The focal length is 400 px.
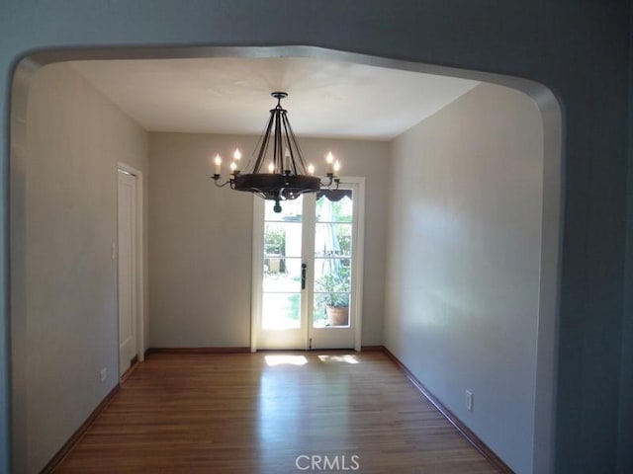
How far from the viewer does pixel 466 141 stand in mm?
3000

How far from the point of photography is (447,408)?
3.23 meters

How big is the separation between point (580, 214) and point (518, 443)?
1496 millimetres

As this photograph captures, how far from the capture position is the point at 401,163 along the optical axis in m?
4.43

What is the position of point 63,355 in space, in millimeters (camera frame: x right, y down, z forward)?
(-1642, 768, 2602)

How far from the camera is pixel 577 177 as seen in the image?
165 cm

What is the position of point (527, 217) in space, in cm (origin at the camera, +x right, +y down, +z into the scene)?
(121, -11, 230)

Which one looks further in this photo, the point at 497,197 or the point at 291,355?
the point at 291,355

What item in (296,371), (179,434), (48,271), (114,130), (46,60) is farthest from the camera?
(296,371)

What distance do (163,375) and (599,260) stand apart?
3794mm

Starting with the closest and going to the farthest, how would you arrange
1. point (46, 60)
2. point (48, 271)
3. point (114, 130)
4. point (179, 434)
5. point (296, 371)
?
point (46, 60) < point (48, 271) < point (179, 434) < point (114, 130) < point (296, 371)

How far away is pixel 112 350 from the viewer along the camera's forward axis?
3.45m

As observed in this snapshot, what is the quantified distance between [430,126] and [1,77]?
3.11 m

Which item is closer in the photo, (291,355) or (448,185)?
(448,185)

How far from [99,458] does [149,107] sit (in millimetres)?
2760

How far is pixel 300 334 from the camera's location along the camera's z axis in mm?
4852

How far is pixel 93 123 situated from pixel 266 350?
9.97ft

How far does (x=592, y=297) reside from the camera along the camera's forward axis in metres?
1.68

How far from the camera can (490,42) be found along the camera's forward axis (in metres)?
1.63

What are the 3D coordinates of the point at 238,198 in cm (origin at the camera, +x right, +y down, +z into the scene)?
(-91, -44, 467)

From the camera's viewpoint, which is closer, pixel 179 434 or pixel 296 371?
pixel 179 434

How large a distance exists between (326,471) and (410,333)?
1877 millimetres

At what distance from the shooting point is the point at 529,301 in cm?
227
